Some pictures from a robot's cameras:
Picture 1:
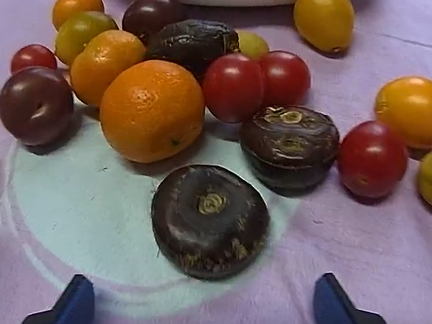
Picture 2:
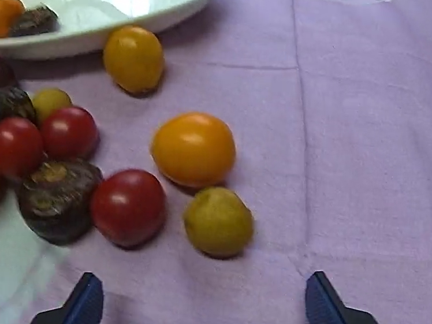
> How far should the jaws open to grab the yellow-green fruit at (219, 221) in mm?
About 28 mm.
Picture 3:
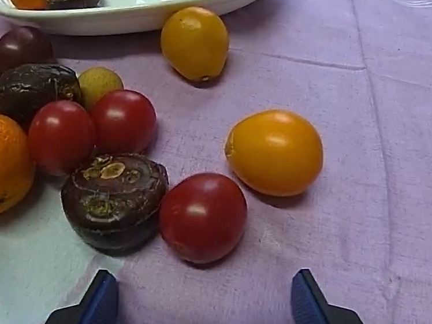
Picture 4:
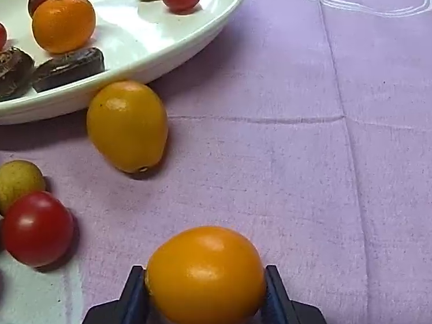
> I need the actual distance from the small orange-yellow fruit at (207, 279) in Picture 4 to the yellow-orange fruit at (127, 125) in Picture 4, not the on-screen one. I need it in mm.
About 77 mm.
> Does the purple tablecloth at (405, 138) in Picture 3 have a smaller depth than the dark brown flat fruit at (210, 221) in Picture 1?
No.
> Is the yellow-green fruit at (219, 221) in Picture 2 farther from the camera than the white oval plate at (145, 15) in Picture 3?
No.
